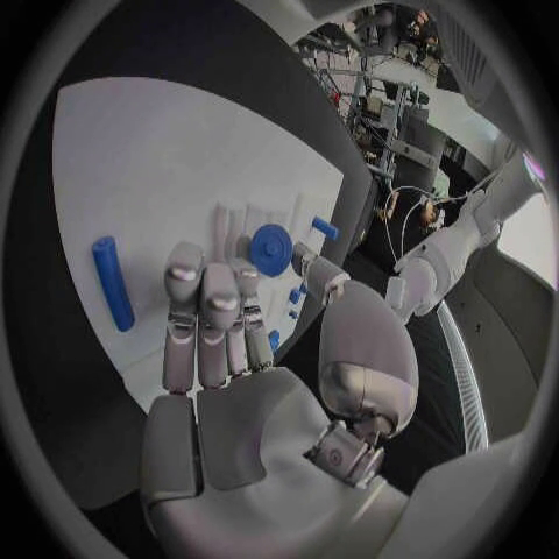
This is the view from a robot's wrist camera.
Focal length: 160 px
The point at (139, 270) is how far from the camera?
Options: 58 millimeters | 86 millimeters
86 millimeters
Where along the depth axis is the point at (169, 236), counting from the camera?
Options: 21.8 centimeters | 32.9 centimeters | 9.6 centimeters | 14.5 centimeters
9.6 centimeters
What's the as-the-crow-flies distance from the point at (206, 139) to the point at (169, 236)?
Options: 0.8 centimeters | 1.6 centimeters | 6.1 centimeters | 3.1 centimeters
6.1 centimeters
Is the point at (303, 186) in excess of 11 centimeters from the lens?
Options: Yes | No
Yes
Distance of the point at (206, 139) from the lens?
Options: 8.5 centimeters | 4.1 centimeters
8.5 centimeters
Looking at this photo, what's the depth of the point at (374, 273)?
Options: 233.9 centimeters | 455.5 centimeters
233.9 centimeters
